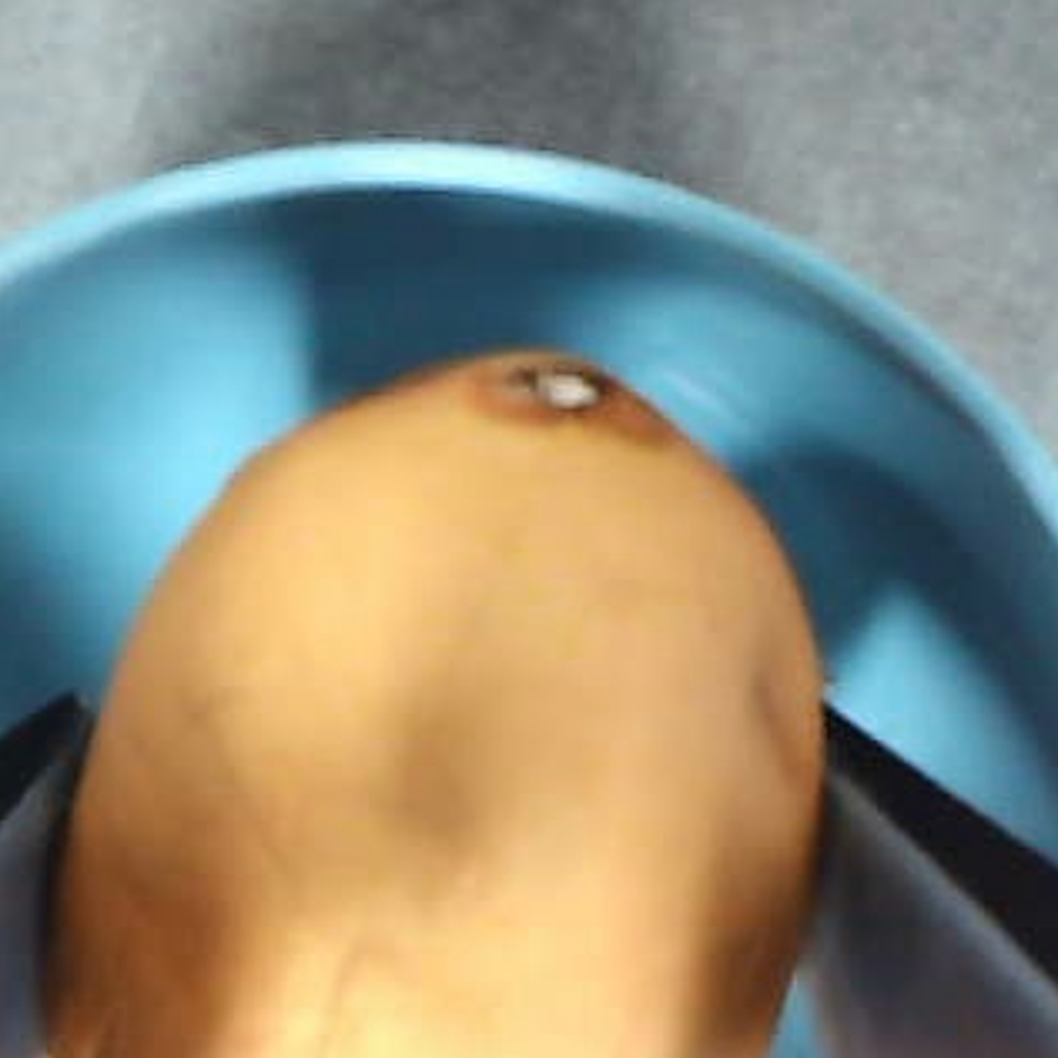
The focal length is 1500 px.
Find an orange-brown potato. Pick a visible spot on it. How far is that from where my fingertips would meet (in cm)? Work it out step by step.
Where the fingertips would meet: at (447, 731), depth ≈ 13.4 cm
Orange-brown potato: at (440, 838), depth ≈ 8.7 cm
Forward = object depth − fingertip depth = 8.7 − 13.4 = -4.7 cm
Right of the fingertips ≈ 0.0 cm
Down from the fingertips ≈ -0.3 cm
Distance = √(forward² + right² + down²) = √((-4.7)² + 0.0² + (-0.3)²) = 4.7 cm
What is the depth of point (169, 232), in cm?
11.2
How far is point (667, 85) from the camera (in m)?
0.157
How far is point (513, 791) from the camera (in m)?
0.088
